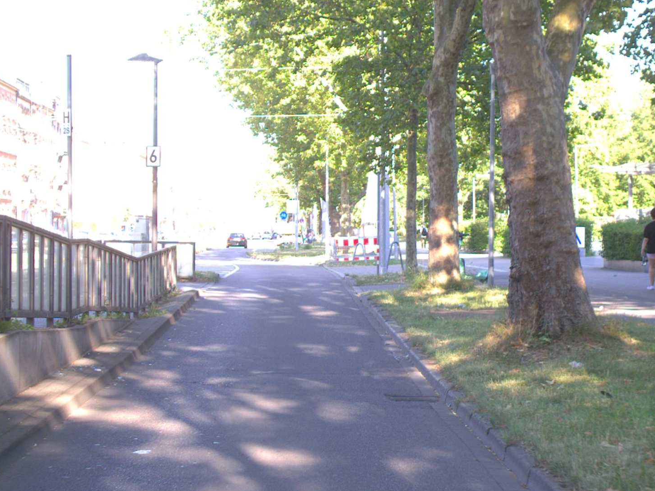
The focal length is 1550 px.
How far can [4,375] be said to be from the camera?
38.2 feet

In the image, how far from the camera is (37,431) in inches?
427

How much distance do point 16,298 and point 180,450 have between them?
2669 mm

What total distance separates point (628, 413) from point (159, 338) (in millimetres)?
9162

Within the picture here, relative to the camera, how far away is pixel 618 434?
34.9 ft

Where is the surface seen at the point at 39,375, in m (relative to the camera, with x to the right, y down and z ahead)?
(-2.46, 1.10, 13.21)

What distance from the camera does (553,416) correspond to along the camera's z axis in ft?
39.7

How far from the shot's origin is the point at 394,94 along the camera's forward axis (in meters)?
38.2

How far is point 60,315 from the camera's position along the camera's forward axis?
15234 millimetres

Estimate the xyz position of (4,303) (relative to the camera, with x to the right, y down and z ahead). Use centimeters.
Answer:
(-261, 47, 1248)

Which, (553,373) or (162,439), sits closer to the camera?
(162,439)

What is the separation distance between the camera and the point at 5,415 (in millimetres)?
11552

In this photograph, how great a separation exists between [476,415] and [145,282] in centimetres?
1126

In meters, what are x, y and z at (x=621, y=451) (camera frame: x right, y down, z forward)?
(1.92, 1.33, 10.12)

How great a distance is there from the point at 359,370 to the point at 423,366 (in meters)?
1.15

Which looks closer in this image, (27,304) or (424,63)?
(27,304)

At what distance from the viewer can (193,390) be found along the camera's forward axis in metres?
15.1

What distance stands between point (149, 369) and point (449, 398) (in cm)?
375

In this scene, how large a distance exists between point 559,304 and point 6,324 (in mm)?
6535

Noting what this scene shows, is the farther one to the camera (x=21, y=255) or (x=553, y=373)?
(x=553, y=373)

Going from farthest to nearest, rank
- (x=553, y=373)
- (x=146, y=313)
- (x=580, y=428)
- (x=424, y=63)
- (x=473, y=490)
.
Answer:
(x=424, y=63), (x=146, y=313), (x=553, y=373), (x=580, y=428), (x=473, y=490)

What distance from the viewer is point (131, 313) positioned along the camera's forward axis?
21517mm

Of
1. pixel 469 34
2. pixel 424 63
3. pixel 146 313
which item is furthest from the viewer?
pixel 424 63
